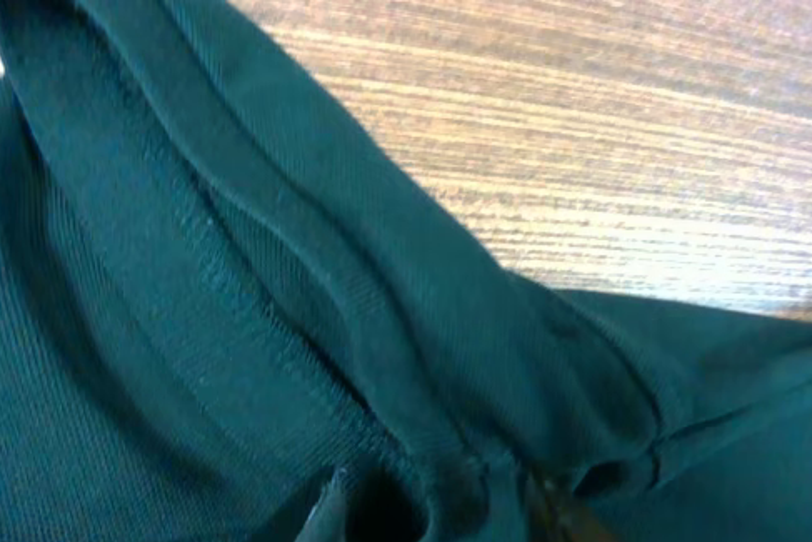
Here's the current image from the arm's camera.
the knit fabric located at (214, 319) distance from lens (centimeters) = 11
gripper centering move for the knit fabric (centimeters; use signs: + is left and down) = +4, -2
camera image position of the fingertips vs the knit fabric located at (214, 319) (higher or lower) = lower
